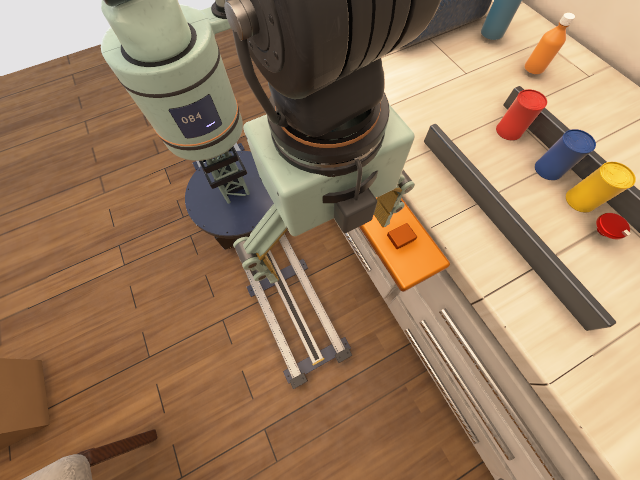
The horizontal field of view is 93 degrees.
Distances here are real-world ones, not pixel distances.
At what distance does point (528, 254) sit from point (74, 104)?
9.155ft

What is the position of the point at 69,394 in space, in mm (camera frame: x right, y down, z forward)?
(-1138, 702, 1369)

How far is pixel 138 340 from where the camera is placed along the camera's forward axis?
1.458 meters

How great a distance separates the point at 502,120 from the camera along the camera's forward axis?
0.764m

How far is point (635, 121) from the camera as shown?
2.601 ft

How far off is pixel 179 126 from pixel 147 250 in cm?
99.1

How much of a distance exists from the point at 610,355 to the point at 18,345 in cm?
221.7

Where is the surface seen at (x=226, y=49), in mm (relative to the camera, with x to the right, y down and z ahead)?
(-716, -1459, 2310)

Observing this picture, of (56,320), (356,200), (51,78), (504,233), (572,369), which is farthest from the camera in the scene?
(51,78)

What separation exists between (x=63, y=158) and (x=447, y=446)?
265.0 centimetres

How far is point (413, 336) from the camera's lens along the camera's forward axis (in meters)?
1.216

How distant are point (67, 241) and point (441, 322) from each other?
1.950 meters

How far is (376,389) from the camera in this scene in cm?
134.9

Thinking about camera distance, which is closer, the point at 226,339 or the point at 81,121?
the point at 226,339

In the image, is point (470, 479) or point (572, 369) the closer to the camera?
point (572, 369)

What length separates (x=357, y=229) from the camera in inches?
49.88

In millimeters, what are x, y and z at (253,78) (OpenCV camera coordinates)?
(-35, -85, 158)

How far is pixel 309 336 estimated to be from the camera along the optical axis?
1.421m

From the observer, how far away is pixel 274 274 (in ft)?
1.340

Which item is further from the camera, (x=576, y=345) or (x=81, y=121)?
(x=81, y=121)

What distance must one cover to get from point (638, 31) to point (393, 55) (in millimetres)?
640

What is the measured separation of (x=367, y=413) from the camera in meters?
1.312

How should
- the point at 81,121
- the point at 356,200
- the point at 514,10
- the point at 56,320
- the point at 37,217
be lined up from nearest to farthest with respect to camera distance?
1. the point at 356,200
2. the point at 514,10
3. the point at 56,320
4. the point at 37,217
5. the point at 81,121
